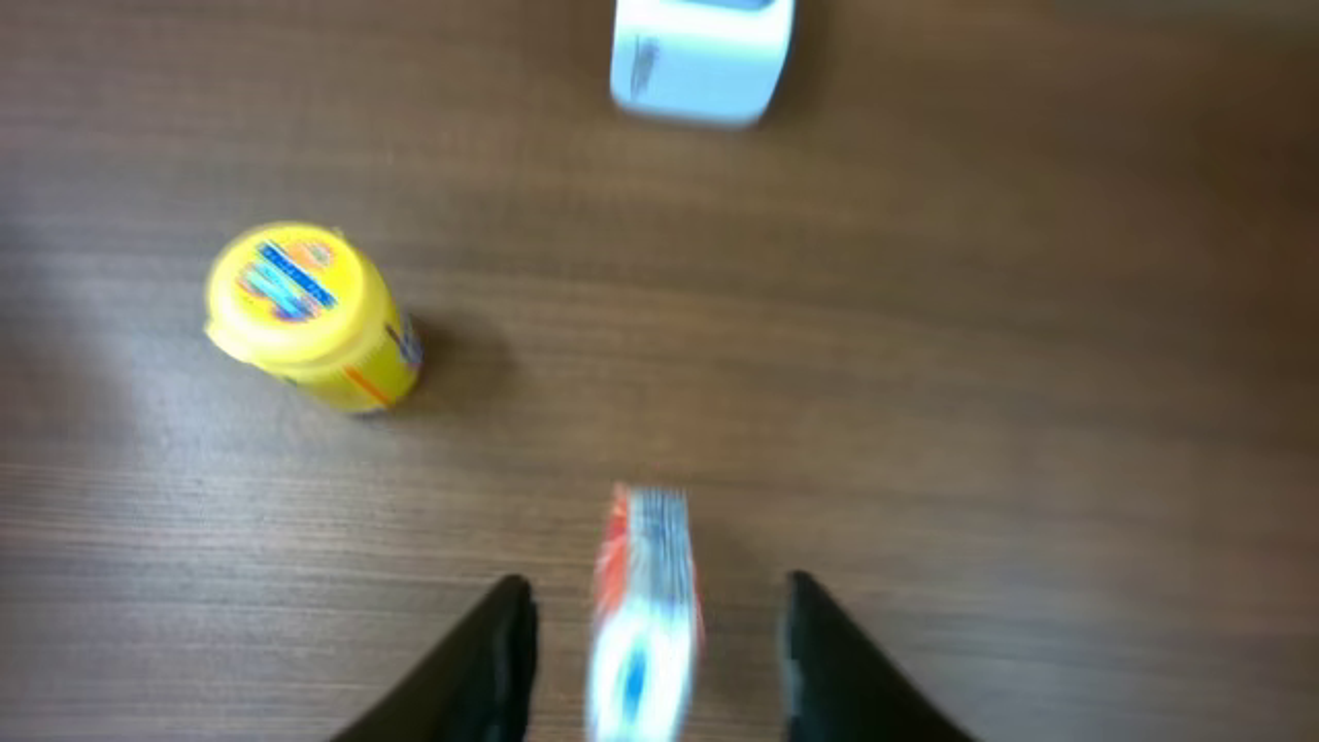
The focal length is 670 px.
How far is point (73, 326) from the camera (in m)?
0.312
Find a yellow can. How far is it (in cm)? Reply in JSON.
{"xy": [310, 320], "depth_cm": 23.0}
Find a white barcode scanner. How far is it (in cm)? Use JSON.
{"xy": [697, 48], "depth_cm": 33.4}
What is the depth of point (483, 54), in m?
0.378
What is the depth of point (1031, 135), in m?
0.412
